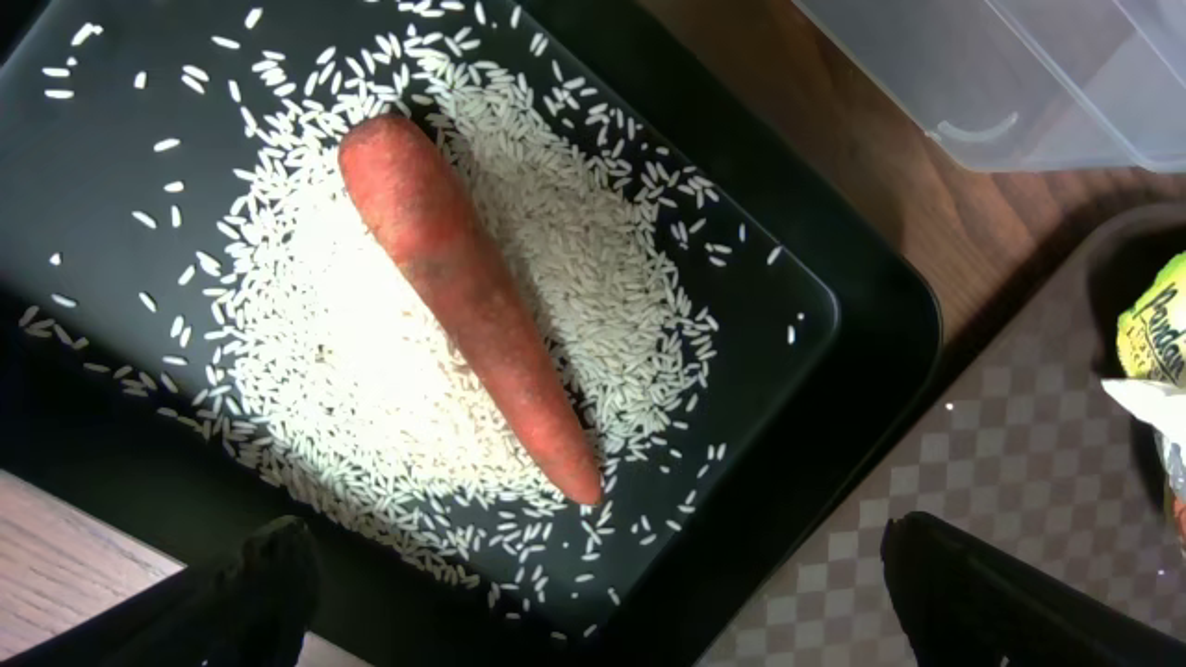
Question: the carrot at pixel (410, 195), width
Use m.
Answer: 0.023 m

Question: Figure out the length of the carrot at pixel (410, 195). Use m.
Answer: 0.127 m

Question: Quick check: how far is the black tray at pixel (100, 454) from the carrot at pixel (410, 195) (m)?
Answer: 0.111 m

